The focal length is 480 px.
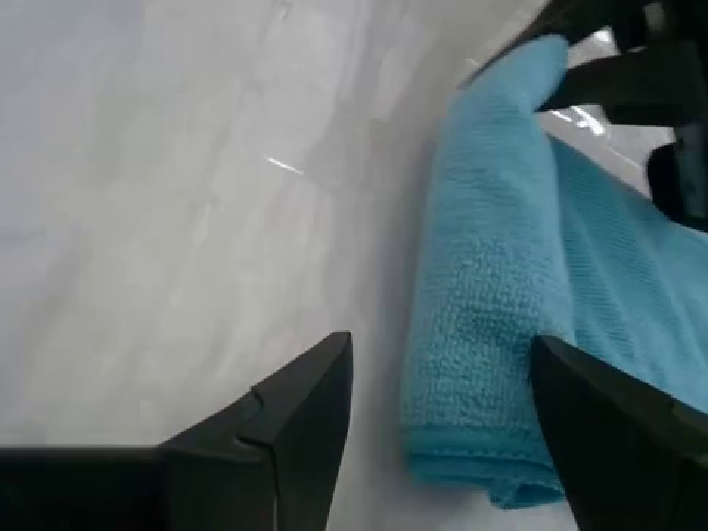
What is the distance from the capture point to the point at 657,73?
0.163 metres

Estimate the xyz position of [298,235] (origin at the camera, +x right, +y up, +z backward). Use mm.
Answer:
(-14, 8, -128)

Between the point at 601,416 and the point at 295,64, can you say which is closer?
the point at 601,416

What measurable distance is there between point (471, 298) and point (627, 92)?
0.384ft

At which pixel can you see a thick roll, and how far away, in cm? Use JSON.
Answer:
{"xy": [486, 319], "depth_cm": 11.2}

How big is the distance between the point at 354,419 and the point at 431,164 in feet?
0.310

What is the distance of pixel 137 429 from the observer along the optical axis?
0.094 m

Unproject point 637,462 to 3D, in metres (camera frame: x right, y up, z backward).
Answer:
(0.040, -0.028, -0.063)

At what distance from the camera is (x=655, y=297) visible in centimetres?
18.3

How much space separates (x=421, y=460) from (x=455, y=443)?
0.010m

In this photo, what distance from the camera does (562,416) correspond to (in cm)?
8.5

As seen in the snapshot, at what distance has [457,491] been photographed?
0.121 meters

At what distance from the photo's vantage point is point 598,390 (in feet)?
0.240

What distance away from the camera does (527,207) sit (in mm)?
127

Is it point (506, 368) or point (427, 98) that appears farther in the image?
point (427, 98)

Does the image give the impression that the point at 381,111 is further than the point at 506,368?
Yes

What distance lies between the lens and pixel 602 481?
0.072 metres

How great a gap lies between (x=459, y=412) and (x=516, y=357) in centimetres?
1.9
